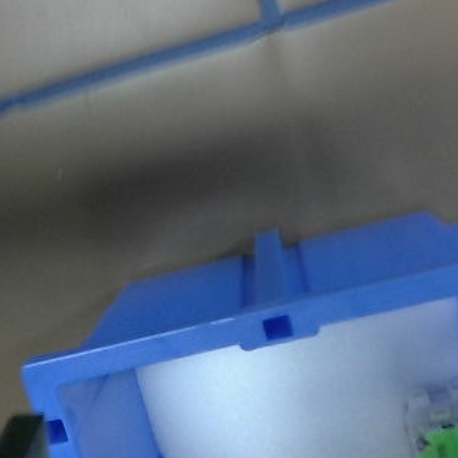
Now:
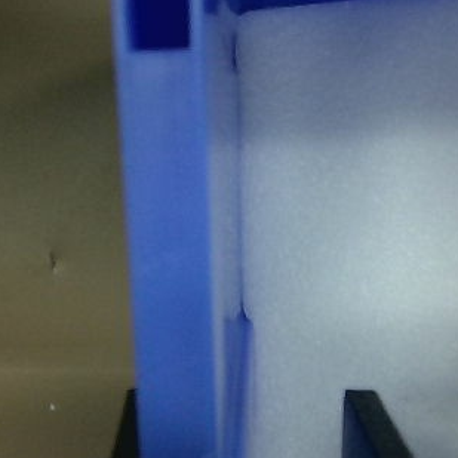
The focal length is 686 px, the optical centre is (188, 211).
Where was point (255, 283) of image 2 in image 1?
[179, 433]
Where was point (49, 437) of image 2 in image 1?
out of view
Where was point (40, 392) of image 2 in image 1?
out of view
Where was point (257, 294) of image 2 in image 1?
[181, 438]
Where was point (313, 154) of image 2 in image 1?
[193, 359]
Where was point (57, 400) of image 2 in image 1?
out of view
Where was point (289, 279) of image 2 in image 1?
[196, 427]
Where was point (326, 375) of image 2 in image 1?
out of view
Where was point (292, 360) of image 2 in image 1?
out of view
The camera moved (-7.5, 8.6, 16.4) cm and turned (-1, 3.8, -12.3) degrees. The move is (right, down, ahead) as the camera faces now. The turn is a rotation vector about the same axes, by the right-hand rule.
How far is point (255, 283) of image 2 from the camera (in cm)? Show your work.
Match in image 1: (179, 433)
Lens distortion: small
Corrected for the turn = (179, 433) rotated by (1, -3.8, 12.3) degrees = (88, 409)
Disparity in x = 88 - 255 = -167 px
Pixels from centre = 88 - 188 = -100 px
Depth = (focal length * move right - pixels from centre * move ahead) / disparity = (686 * (-7.5) - (-100) * 16.4) / (-167) = (-5145 - (-1640)) / (-167) = -3505 / (-167) = 21.0 cm
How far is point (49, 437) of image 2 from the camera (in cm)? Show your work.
Match in image 1: out of view, so can't triangulate
Depth by eye ~ 23.8 cm
